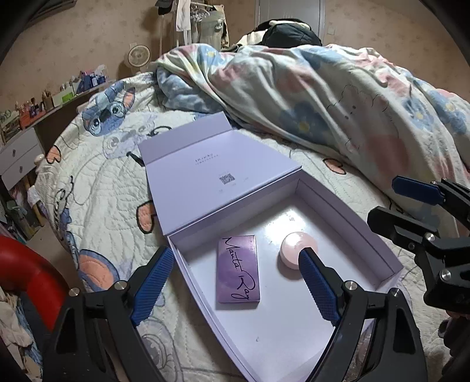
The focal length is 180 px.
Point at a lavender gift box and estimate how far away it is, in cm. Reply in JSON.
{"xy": [297, 329], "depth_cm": 16.4}
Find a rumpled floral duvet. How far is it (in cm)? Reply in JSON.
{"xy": [323, 97], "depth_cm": 33.2}
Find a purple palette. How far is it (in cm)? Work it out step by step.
Position in the image: (238, 269)
Endpoints: (216, 270), (258, 269)
Size in pixels = √((258 - 216)² + (270 - 269)²) = 42 px
True size ≈ 5.1 cm
Depth = focal length × true size / size in pixels = 180 × 5.1 / 42 = 21.9 cm
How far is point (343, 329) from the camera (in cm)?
4.4
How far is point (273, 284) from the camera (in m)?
0.207
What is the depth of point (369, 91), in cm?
25.1
